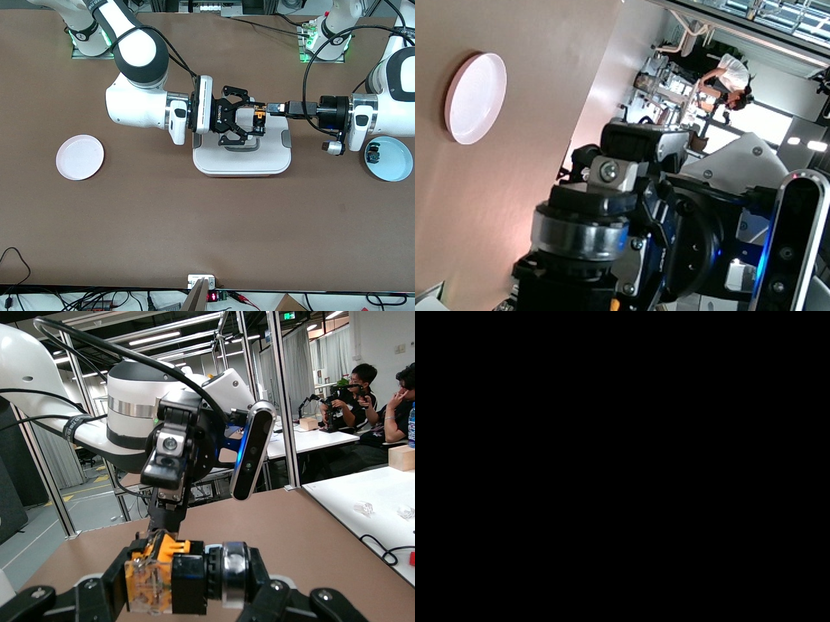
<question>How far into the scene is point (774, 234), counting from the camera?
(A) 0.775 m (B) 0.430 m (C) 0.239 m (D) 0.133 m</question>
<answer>(C)</answer>
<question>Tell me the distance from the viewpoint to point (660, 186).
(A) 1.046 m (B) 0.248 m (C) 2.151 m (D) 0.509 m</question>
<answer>(B)</answer>
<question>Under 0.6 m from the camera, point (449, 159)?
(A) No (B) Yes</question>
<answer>(A)</answer>
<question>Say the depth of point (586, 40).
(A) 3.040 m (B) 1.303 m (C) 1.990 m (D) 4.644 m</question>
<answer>(B)</answer>
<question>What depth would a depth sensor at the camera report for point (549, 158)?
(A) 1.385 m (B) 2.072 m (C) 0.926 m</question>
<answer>(A)</answer>
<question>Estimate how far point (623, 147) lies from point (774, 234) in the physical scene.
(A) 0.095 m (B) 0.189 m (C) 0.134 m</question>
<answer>(A)</answer>
